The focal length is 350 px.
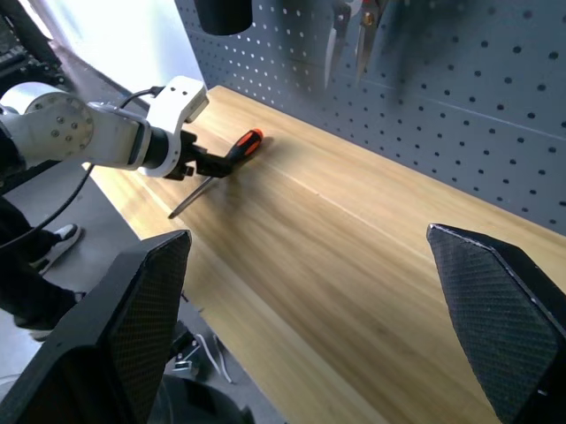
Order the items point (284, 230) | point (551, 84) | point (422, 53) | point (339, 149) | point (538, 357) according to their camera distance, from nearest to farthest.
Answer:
1. point (538, 357)
2. point (551, 84)
3. point (422, 53)
4. point (284, 230)
5. point (339, 149)

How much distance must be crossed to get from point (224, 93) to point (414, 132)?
405mm

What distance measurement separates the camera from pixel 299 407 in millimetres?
289

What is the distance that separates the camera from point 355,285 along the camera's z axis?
1.150ft

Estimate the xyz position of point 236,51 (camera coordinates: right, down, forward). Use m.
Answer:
(-0.075, -0.284, 0.612)

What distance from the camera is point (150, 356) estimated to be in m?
0.072

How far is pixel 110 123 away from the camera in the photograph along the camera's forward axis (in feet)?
1.112

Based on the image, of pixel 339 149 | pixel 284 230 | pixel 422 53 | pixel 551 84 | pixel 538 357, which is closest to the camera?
pixel 538 357

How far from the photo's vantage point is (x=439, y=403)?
0.268 m

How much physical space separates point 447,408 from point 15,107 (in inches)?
16.44

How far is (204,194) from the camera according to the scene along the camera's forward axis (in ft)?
1.622

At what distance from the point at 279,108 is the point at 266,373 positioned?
1.482ft

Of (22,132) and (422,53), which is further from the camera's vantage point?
(422,53)

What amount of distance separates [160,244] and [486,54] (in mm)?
332

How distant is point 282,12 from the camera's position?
0.454 m

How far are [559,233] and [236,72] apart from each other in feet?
1.834

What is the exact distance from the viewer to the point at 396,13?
33.3 centimetres

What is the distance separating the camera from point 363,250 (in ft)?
1.233

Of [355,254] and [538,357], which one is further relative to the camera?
[355,254]

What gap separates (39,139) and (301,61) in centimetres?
35.5

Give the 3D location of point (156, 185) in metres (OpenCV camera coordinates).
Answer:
(-0.188, -0.040, 0.531)

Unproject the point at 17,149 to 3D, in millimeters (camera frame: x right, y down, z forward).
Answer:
(-212, -50, 277)

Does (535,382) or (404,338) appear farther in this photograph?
(404,338)
